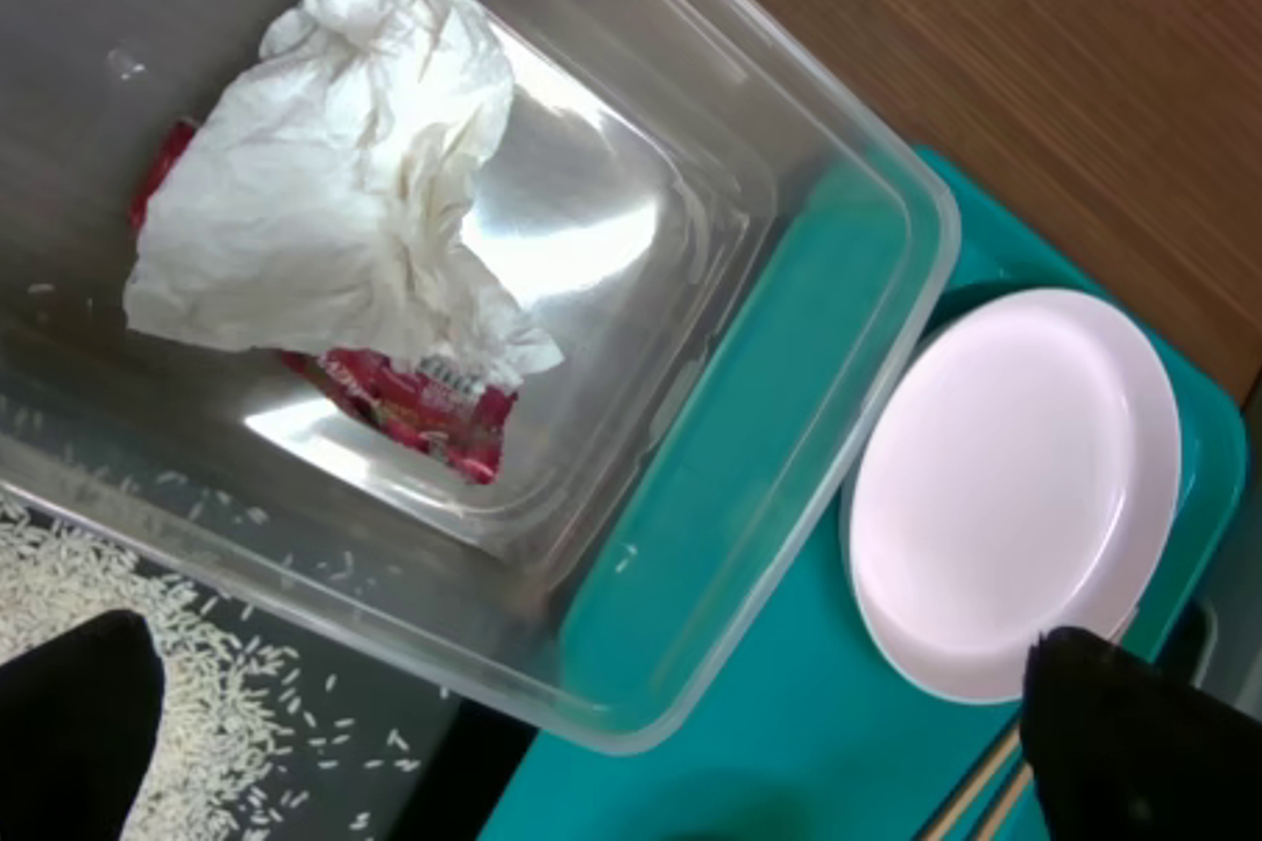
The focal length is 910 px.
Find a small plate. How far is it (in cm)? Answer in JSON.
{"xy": [1012, 494], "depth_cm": 41.7}
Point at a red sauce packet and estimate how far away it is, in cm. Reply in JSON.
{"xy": [435, 410], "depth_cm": 27.6}
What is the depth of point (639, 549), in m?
0.354
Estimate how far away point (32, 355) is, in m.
0.274
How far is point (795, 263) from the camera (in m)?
0.341
